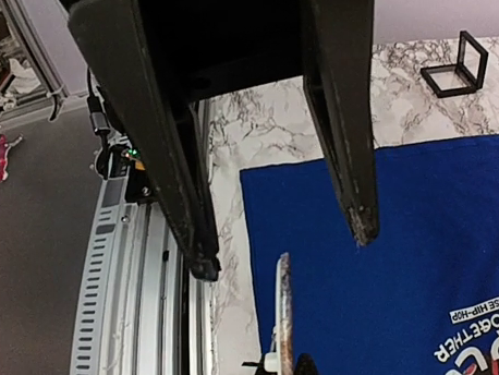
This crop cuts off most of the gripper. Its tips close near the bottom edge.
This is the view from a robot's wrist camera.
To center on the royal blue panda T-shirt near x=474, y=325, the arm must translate right.
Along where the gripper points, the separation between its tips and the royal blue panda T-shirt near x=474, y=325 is 15.3 cm.
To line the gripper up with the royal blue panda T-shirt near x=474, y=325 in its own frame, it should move 18.4 cm right and 16.8 cm down.
